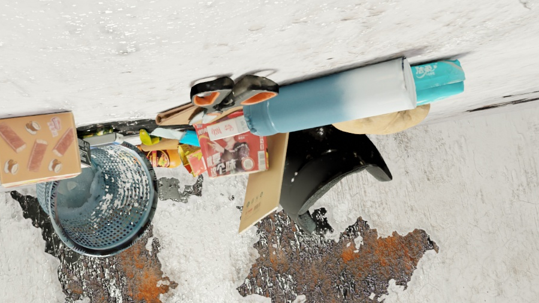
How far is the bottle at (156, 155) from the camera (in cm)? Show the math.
Edges: (122, 145), (178, 151)
True span parallel to the image plane: about 13.5 cm
Span in the image = sqrt((178 - 122)^2 + (151 - 145)^2) = 56 px
Focal length: about 550 px
Distance = focal length * true span / span in the image = 550 * 13.5 / 56 = 132.6 cm
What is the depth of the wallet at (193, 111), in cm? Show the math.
Edges: (155, 120), (241, 106)
True span parallel to the image plane: about 12.7 cm
Span in the image = sqrt((241 - 155)^2 + (120 - 106)^2) = 87 px
Distance = focal length * true span / span in the image = 550 * 12.7 / 87 = 80.3 cm
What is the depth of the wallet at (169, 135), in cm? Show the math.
Edges: (148, 137), (198, 137)
True span parallel to the image plane: about 10.9 cm
Span in the image = 198 - 148 = 50 px
Distance = focal length * true span / span in the image = 550 * 10.9 / 50 = 119.9 cm
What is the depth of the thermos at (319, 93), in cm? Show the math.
Edges: (244, 114), (414, 81)
True span parallel to the image plane: about 22.4 cm
Span in the image = sqrt((414 - 244)^2 + (114 - 81)^2) = 173 px
Distance = focal length * true span / span in the image = 550 * 22.4 / 173 = 71.2 cm
